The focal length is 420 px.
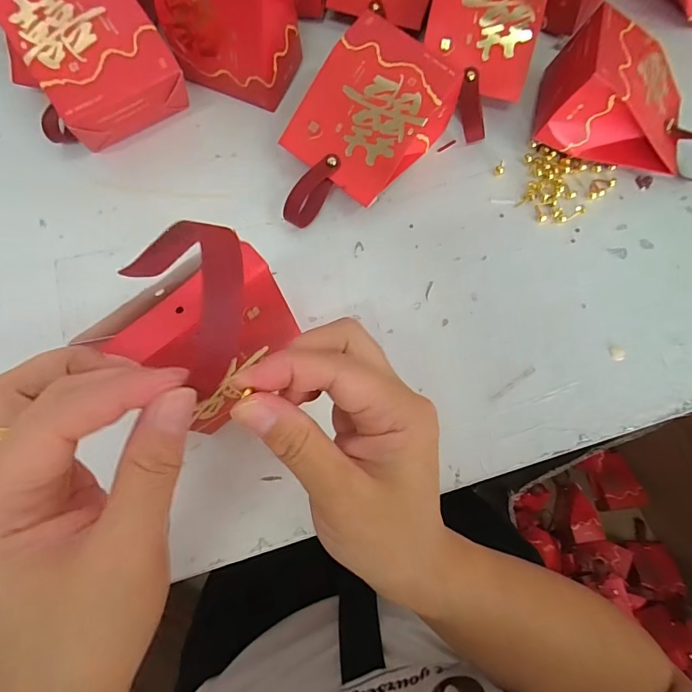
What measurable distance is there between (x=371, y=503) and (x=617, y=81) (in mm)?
328

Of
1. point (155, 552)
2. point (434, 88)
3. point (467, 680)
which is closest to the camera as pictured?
point (155, 552)

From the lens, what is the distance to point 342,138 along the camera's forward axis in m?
0.308

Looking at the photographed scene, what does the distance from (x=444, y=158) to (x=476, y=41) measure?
0.089 meters

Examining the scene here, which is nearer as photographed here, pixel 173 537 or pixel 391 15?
pixel 173 537

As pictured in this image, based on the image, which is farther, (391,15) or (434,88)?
(391,15)

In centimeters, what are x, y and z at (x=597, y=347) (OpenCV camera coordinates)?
(18.2, 0.1, 30.2)

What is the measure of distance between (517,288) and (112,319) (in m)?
0.264

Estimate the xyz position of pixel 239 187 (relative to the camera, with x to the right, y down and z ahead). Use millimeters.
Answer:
(-84, -126, 337)

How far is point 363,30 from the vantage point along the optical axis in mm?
295

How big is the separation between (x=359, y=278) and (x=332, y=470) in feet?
0.609

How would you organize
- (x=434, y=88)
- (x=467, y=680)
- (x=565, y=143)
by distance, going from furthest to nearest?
(x=565, y=143) → (x=434, y=88) → (x=467, y=680)

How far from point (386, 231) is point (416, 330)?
82 mm

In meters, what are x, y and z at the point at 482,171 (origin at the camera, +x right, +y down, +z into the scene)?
(0.111, -0.142, 0.341)

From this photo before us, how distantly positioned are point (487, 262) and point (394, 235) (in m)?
0.073

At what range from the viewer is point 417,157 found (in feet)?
1.130

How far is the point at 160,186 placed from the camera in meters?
0.335

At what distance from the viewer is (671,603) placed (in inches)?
32.03

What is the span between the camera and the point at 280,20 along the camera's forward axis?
0.308 metres

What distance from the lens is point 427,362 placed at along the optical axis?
0.299 meters

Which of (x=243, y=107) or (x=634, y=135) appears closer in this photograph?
(x=634, y=135)

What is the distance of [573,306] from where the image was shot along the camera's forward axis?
0.310 m

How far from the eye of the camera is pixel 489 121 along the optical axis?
1.156 ft
